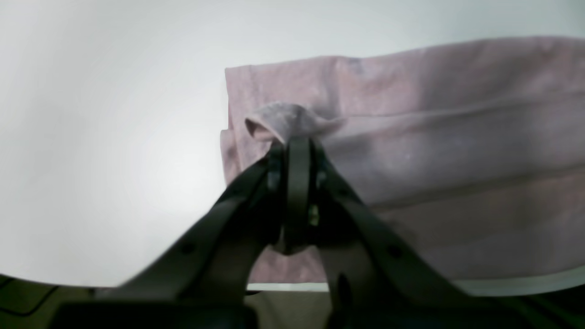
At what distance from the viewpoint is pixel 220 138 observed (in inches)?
6.83

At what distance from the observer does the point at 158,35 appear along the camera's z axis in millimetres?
172

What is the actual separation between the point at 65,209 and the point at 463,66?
301 millimetres

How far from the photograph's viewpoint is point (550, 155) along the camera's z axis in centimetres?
15.5

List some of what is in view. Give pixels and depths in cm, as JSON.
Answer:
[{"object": "T-shirt", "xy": [411, 151], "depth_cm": 15.9}]

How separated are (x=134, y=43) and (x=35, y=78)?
0.266 feet

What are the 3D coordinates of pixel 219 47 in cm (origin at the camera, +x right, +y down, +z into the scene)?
(-5.3, -8.2, 17.0)

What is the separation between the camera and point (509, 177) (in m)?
0.16

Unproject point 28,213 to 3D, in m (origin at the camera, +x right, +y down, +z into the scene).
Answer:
(-0.208, 0.036, 0.187)

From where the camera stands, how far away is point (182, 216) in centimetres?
17.9

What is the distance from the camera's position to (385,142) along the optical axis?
0.16 meters

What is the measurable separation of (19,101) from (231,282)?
0.23 m

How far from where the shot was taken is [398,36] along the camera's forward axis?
0.542ft

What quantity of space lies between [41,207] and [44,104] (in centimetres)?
7.8

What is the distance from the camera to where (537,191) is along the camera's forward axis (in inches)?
6.25
